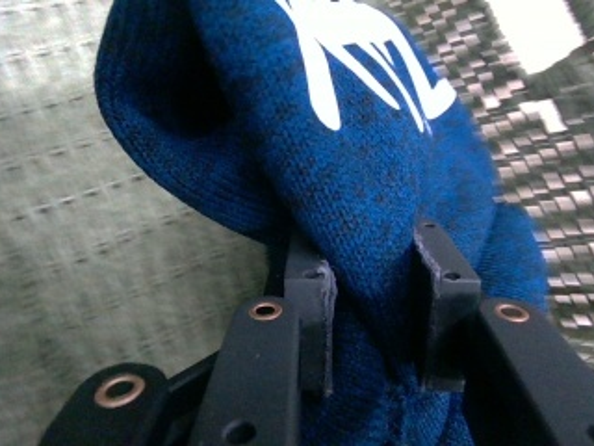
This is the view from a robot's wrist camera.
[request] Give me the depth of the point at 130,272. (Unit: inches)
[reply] 7.8 inches
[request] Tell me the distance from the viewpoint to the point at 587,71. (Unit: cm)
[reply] 16.6 centimetres
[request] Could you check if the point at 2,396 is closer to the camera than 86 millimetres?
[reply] no
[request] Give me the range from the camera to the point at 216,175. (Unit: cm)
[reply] 9.7 centimetres
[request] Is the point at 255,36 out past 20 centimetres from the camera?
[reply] no
